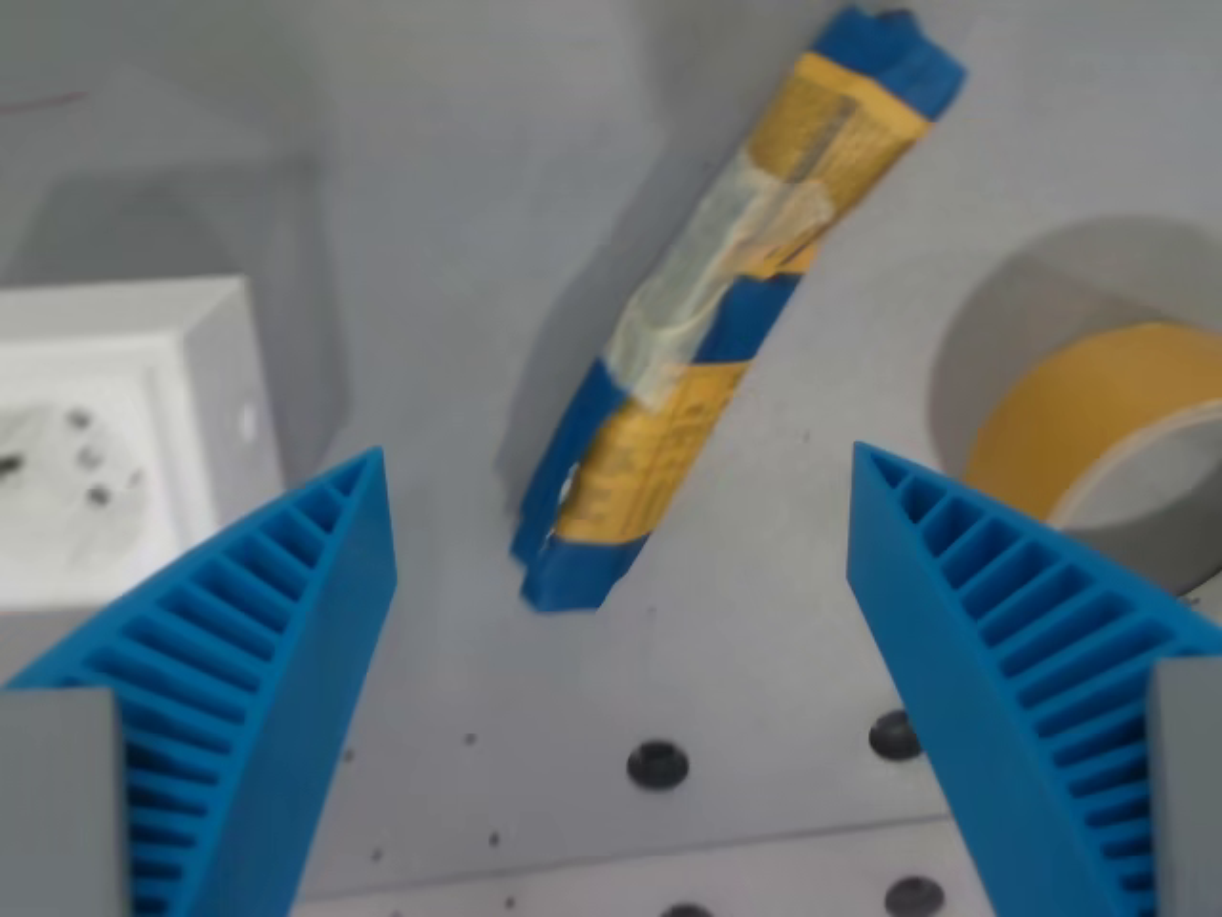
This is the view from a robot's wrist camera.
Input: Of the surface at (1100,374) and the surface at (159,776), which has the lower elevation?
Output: The surface at (1100,374) is lower.
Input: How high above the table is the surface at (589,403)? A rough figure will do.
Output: Its height is 1 in.
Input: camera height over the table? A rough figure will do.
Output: It's 11 in up.
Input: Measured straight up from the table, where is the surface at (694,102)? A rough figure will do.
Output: It's 0 in up.
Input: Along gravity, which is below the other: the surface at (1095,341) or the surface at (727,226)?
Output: The surface at (1095,341) is lower.
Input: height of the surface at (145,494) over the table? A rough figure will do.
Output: Its height is 2 in.
